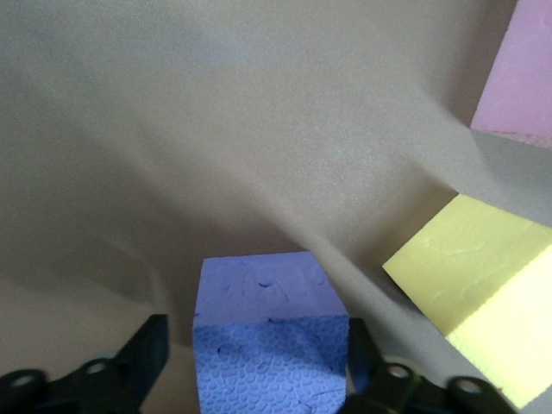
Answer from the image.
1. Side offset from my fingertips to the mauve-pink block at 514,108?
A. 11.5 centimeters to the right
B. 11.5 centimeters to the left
A
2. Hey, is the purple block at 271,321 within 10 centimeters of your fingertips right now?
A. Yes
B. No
A
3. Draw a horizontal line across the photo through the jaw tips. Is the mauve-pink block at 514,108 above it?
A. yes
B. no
A
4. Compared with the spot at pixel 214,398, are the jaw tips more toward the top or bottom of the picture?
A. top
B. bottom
A
